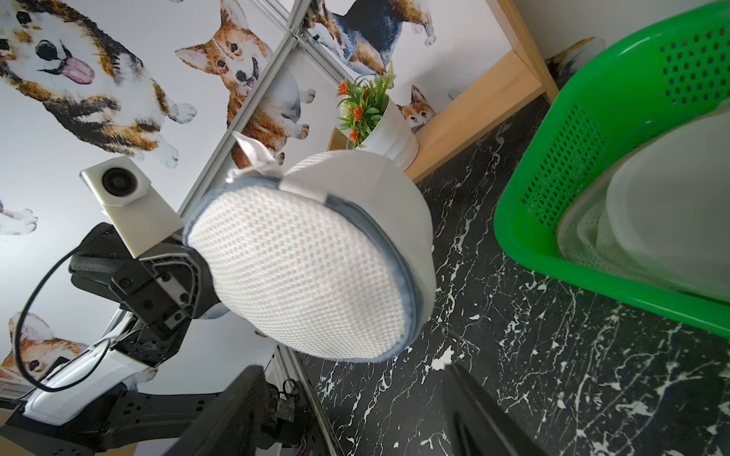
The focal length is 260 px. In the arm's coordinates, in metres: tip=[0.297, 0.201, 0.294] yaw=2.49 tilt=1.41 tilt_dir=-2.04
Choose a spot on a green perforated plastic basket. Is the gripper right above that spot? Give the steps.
Green perforated plastic basket: pixel (657, 79)
Going straight down, the gripper lands: below the image
Offset right in the image ≈ 0.247 m
Offset up in the image ≈ 0.276 m
Image right, in the arm's axes = (cos(yaw), sin(yaw)) = (cos(2.49), sin(2.49)) = (-0.795, 0.606)
Image up, in the arm's axes = (-sin(yaw), cos(yaw)) = (-0.606, -0.795)
Move = offset right × image right + offset up × image up = 0.247 × (-0.795, 0.606) + 0.276 × (-0.606, -0.795) = (-0.364, -0.070) m
Goal = tip + move = (0.297, 0.201) + (-0.364, -0.070) = (-0.067, 0.131) m
Length of the move = √((-0.364)² + (-0.070)²) = 0.371 m
Lined up (within 0.02 m)? 0.371 ≥ 0.02, so no
